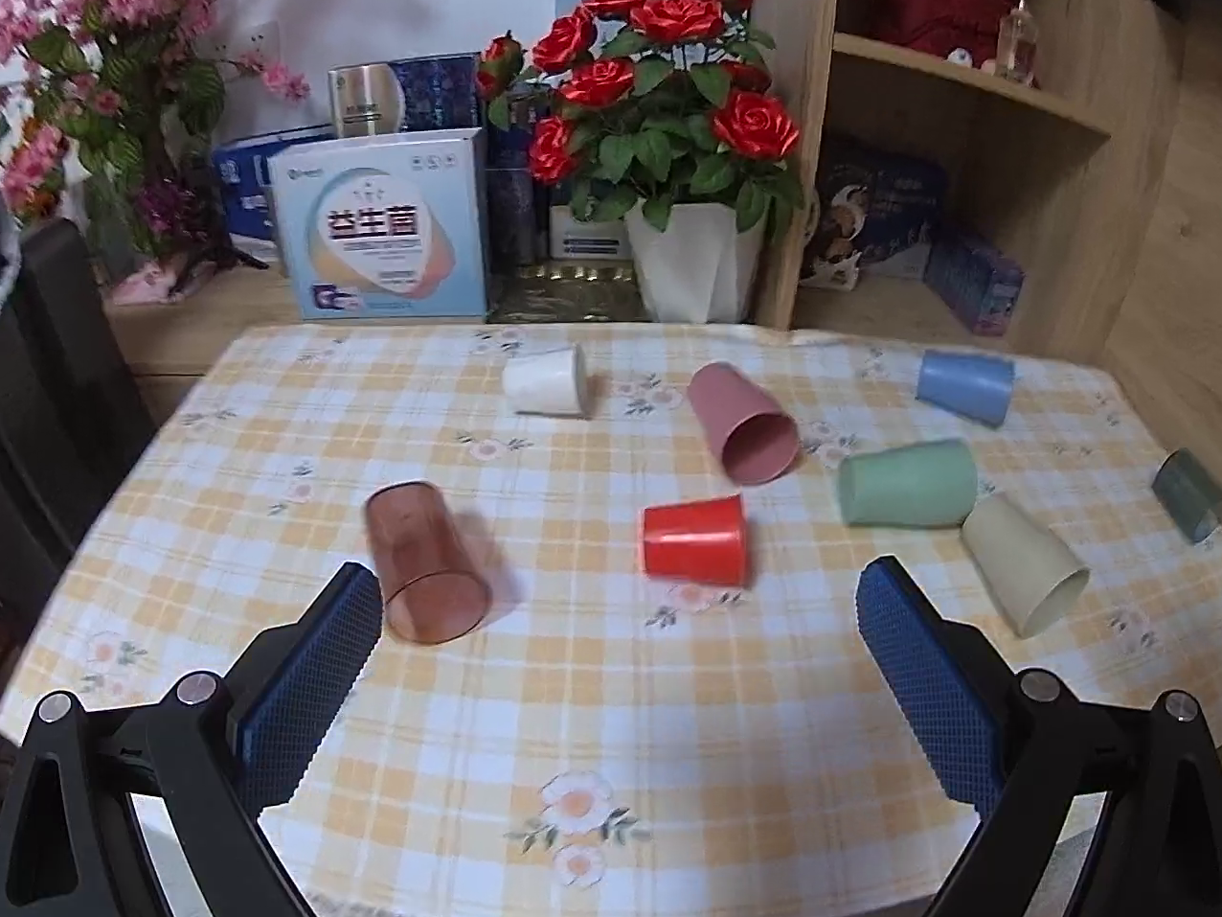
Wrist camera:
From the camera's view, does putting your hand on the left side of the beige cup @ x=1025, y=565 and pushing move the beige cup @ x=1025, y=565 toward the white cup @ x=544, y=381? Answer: No
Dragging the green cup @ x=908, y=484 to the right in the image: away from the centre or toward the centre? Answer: Away from the centre
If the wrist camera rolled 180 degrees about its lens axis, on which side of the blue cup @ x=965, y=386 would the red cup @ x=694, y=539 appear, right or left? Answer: Right
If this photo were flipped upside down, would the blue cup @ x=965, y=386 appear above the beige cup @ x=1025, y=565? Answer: No
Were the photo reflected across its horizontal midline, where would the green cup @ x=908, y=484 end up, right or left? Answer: Right
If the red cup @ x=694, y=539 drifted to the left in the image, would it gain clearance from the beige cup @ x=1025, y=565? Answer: Yes
